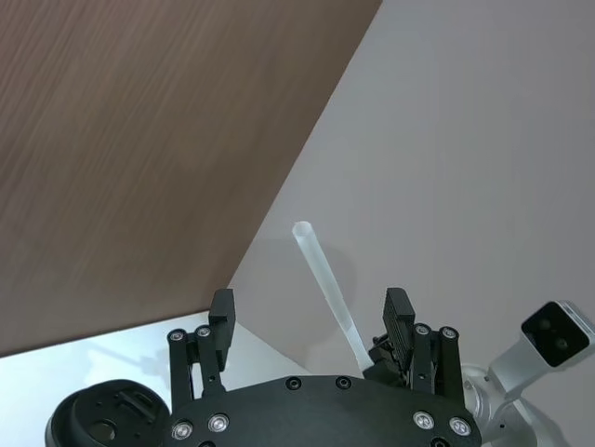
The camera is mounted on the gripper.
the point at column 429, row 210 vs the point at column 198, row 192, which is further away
point at column 429, row 210
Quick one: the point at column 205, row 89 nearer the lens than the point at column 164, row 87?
No
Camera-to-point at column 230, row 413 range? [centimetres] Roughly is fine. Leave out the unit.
11
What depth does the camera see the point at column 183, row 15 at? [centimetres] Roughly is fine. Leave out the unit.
38
